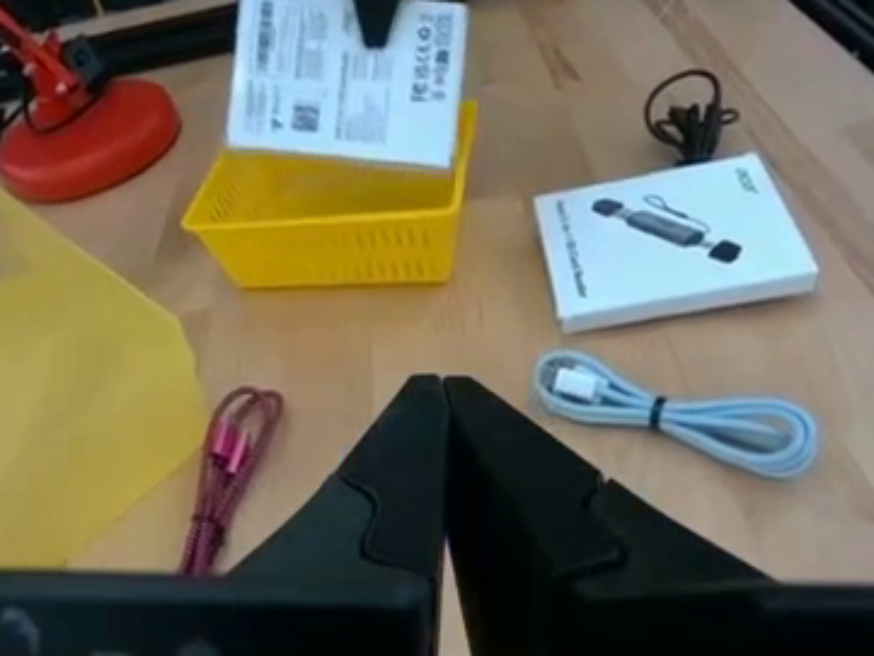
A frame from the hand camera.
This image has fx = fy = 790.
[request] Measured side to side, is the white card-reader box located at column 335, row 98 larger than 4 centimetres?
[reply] Yes
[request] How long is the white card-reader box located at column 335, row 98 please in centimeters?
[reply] 11.8
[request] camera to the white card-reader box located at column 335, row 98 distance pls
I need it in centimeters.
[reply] 40.6
